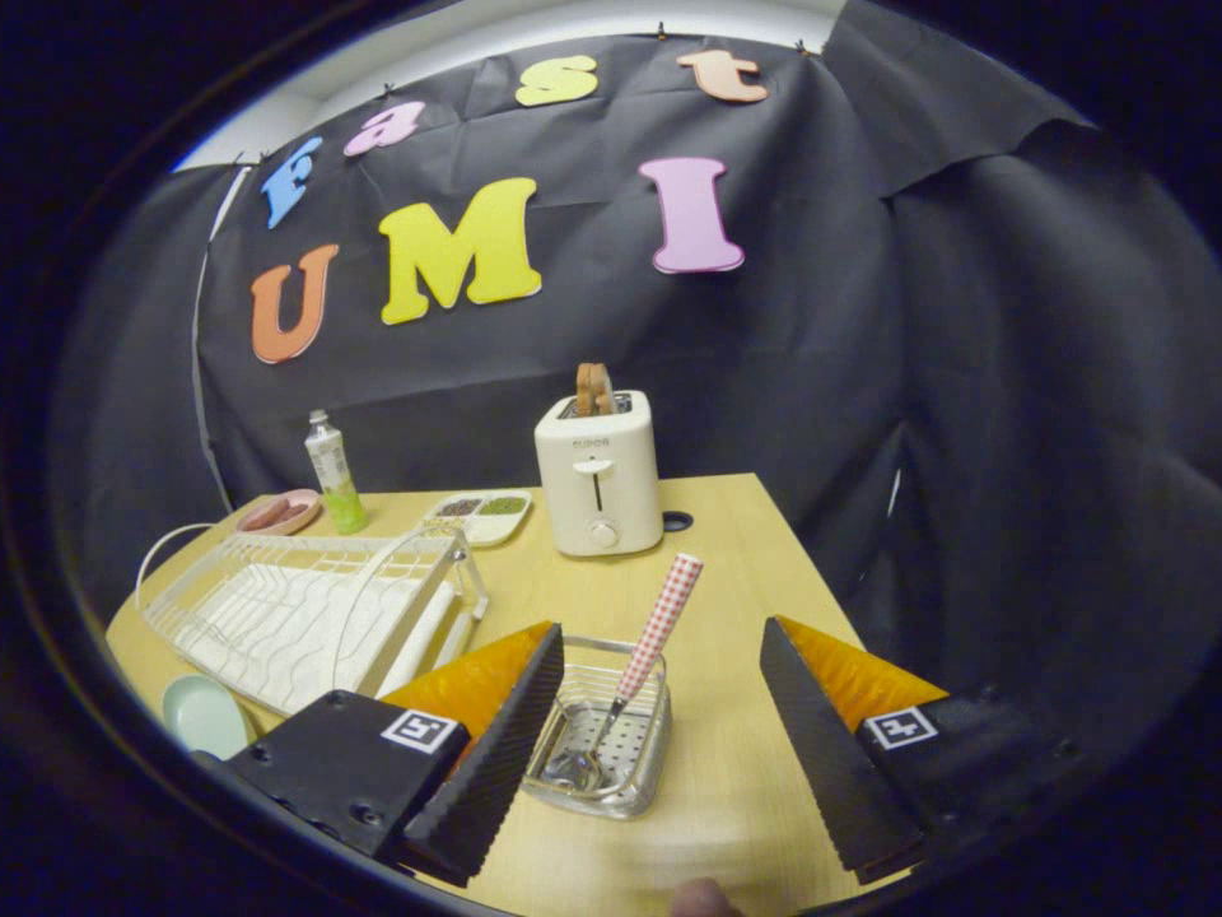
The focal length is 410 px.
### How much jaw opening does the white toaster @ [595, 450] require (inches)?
About 4.4 in.

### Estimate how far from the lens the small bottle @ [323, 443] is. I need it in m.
Somewhere near 0.424 m.

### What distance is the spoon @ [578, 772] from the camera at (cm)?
The camera is 15.8 cm from the spoon @ [578, 772].

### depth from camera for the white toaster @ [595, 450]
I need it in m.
0.377 m from the camera.

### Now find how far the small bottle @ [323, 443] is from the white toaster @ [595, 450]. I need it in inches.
Roughly 16.5 in in a straight line.

